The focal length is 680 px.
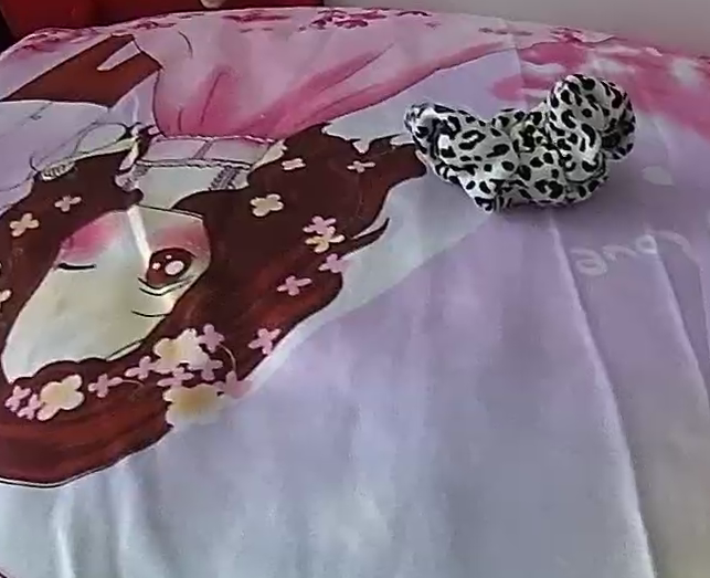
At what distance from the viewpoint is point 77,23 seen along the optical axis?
0.519 m

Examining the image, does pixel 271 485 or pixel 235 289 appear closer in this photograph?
pixel 271 485

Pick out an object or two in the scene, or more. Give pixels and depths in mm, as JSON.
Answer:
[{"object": "cartoon bedspread", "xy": [408, 470], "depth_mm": 168}, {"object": "leopard-print scrunchie", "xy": [529, 144], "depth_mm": 233}]

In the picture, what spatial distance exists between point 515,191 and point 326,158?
8.7 cm

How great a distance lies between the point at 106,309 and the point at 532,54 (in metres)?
0.271

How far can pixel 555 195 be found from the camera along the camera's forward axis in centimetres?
23.8

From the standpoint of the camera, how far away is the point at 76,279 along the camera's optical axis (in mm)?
241

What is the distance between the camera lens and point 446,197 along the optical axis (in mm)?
257

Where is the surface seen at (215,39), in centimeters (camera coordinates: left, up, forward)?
(9.2, 16.3, 41.2)

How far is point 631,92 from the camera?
0.333 meters

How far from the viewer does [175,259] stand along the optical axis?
242 mm

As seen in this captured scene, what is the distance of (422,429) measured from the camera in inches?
6.97

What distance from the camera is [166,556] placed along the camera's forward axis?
0.157 m

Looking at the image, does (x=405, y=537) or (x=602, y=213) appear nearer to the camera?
(x=405, y=537)

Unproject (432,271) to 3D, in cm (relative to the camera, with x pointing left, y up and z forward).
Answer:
(-2.5, 0.6, 22.6)

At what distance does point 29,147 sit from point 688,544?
32.6cm

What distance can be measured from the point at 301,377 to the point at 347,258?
54mm

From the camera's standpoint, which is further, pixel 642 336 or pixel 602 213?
pixel 602 213
